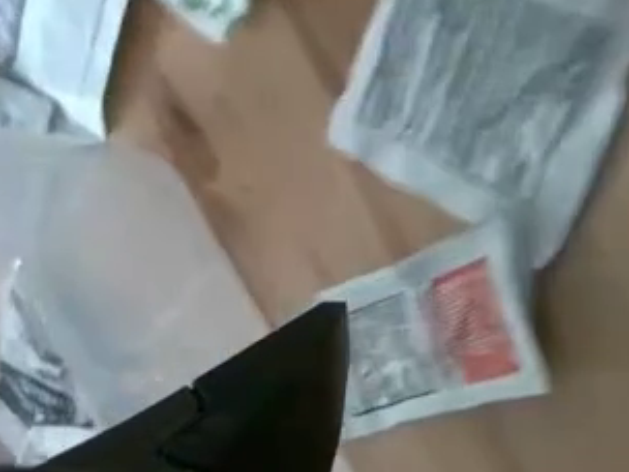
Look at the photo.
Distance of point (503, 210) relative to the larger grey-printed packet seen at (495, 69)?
2.6 centimetres.
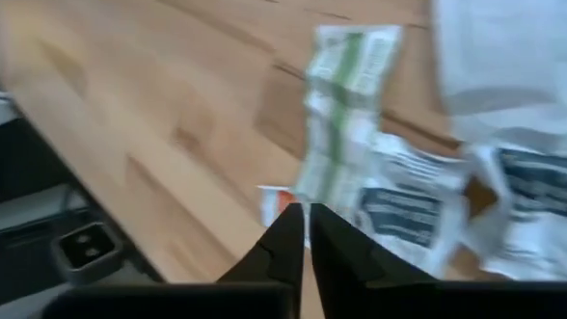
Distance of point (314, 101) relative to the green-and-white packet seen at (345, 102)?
1.5 centimetres.
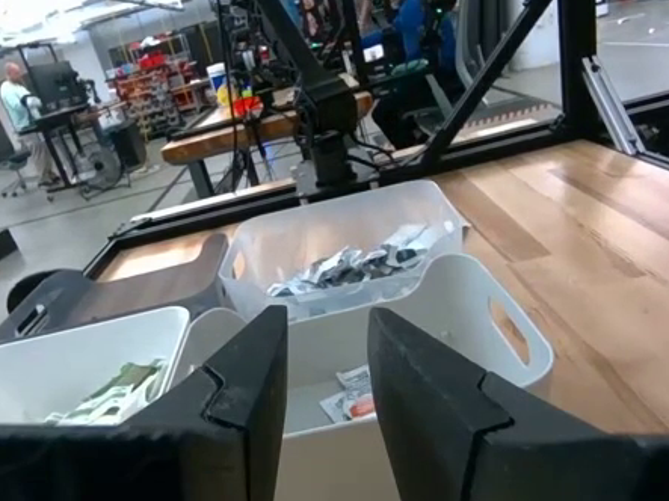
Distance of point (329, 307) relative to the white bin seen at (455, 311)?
10.7 centimetres.
